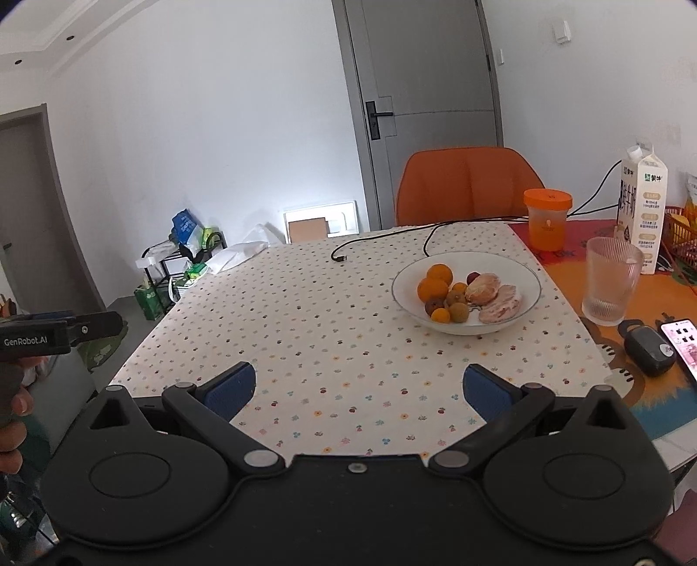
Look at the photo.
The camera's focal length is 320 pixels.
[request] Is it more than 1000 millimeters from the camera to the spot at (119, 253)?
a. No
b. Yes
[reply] b
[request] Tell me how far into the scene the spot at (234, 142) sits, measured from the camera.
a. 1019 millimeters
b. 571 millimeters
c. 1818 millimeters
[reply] c
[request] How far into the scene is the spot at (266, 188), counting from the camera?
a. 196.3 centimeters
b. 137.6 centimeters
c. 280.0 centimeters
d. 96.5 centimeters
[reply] a
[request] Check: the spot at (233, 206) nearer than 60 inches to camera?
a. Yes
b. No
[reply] b
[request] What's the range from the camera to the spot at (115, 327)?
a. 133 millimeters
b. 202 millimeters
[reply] b
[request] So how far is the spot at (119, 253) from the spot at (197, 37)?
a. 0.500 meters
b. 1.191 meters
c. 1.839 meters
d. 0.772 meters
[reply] c
